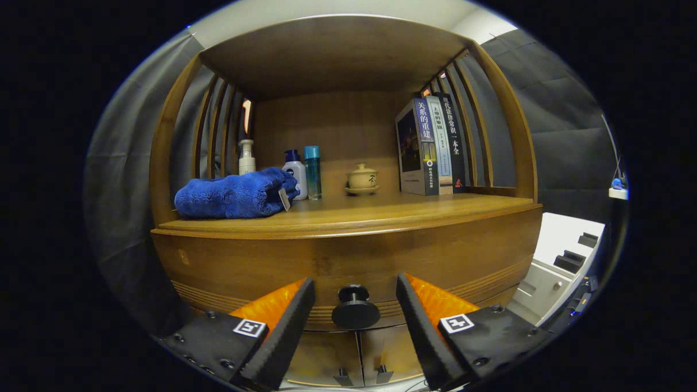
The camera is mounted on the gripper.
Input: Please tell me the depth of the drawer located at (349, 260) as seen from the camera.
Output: 17.1 centimetres
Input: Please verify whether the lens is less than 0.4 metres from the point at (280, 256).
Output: yes
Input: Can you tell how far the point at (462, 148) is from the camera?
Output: 38.0 centimetres
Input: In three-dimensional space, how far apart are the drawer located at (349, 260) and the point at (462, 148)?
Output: 40.6 centimetres
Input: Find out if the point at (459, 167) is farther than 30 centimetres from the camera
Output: yes
